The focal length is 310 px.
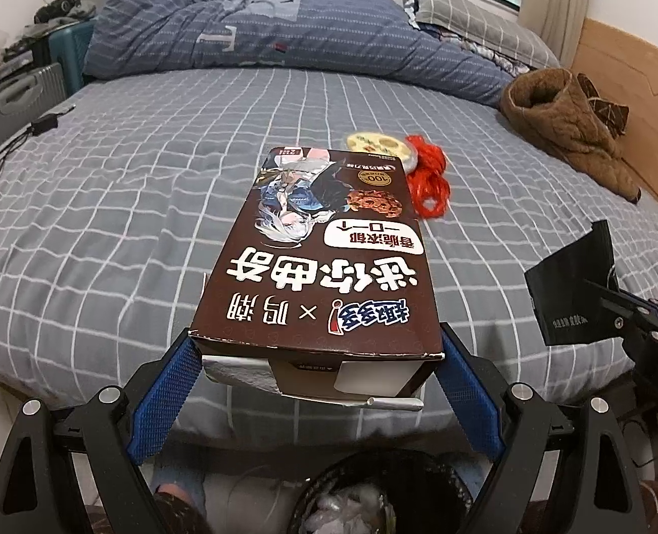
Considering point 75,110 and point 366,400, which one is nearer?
point 366,400

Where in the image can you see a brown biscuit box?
(317, 262)

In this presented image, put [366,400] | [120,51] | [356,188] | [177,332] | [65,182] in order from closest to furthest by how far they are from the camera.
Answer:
[366,400] → [356,188] → [177,332] → [65,182] → [120,51]

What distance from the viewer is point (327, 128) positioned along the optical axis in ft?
1.629

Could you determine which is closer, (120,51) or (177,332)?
(177,332)

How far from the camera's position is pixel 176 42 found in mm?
688

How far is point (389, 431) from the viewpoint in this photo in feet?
0.728

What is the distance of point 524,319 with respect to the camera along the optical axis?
0.825ft

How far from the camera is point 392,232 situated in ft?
0.453

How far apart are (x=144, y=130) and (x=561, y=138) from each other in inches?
36.82

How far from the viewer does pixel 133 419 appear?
0.061 m

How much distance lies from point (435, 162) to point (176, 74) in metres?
0.843

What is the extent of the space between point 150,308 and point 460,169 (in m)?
0.459

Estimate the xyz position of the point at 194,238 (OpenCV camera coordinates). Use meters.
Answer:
(-0.124, -0.025, 0.268)

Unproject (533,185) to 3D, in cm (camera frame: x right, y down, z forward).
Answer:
(37.7, -14.2, 46.5)

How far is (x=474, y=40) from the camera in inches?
31.23

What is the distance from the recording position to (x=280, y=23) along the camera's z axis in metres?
0.698

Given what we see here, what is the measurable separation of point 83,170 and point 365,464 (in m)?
0.596
